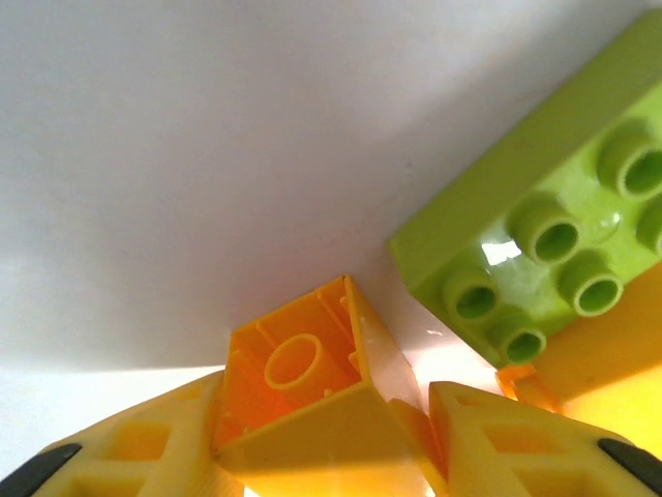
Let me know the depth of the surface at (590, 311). Depth: 7.3 cm.
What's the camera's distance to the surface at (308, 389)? The camera is 7.2 cm from the surface at (308, 389).
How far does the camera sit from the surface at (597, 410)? It's 7.6 cm away.
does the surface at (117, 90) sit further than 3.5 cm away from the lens Yes
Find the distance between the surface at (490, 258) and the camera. 7.0 cm from the camera.
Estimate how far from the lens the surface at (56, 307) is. Roughly 8.7 cm from the viewpoint.
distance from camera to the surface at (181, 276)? Maybe 8.7 cm.
